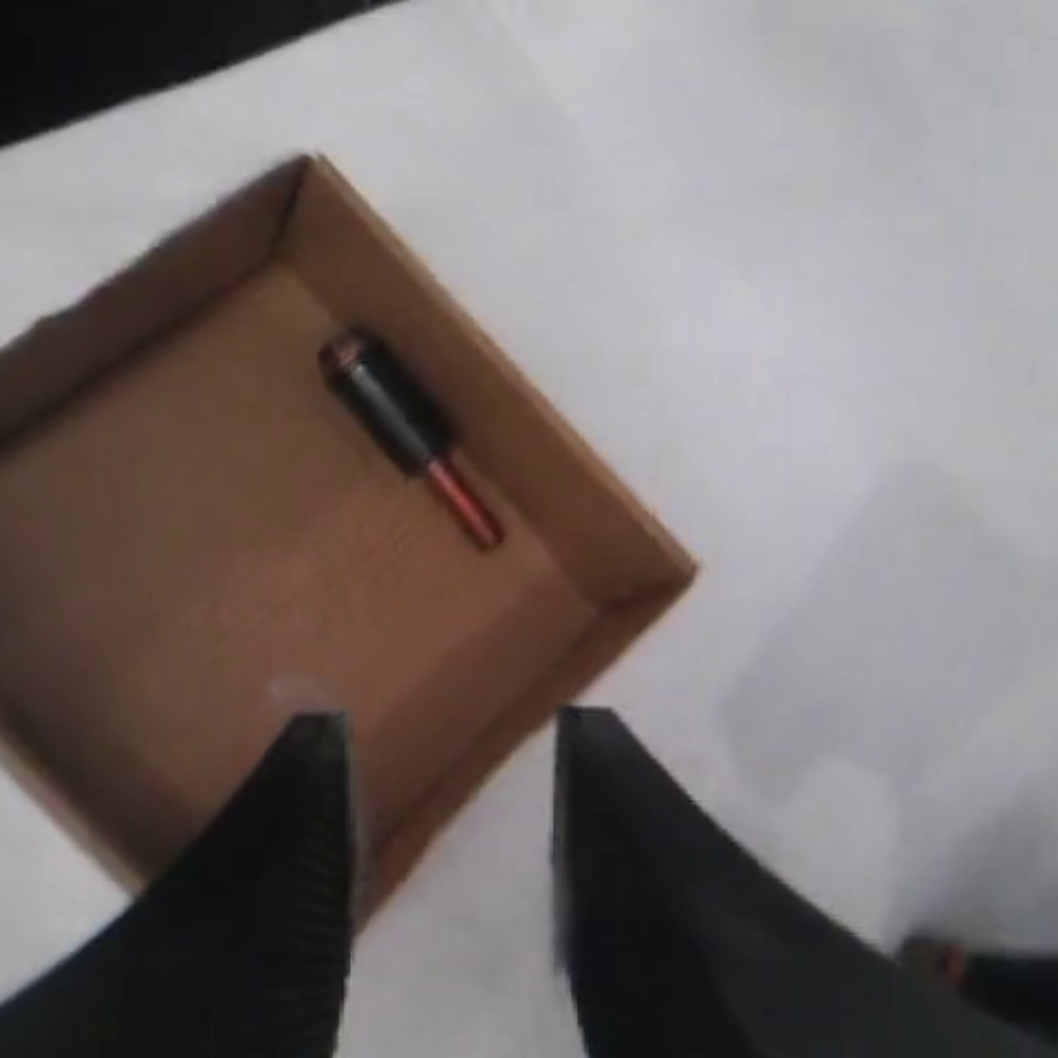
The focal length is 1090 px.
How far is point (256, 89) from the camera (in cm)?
31.1
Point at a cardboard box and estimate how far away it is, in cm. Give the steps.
Location: (128, 523)
Edge pixels: (37, 324), (467, 794)
Size in the image = sqrt((467 - 37)**2 + (794 - 324)**2) = 637 px
Actual size ~ 15.1 cm
Depth = focal length * actual size / size in the image = 1090 * 15.1 / 637 = 25.8 cm
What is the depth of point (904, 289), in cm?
34.2
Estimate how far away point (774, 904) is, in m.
0.077
